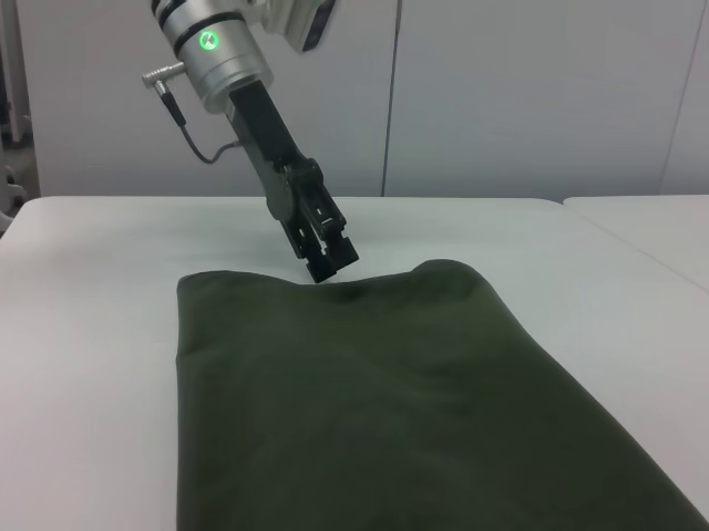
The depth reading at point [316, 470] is 32.5 cm.
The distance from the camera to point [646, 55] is 84.3 cm.
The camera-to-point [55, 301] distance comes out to 48.8 cm.
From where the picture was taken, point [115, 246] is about 59.2 cm away.
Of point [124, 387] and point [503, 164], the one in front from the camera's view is point [124, 387].
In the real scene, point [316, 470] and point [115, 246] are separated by 34.9 cm, point to point.
